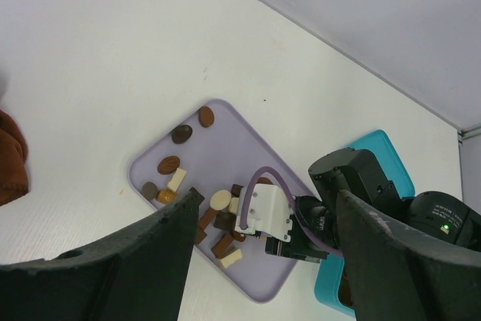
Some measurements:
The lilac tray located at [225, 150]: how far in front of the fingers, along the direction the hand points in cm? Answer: Around 25.1 centimeters to go.
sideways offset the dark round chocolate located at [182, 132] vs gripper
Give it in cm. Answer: 13.5 centimeters left, more or less.
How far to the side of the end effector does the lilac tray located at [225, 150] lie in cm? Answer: Roughly 7.4 centimeters left for the lilac tray located at [225, 150].
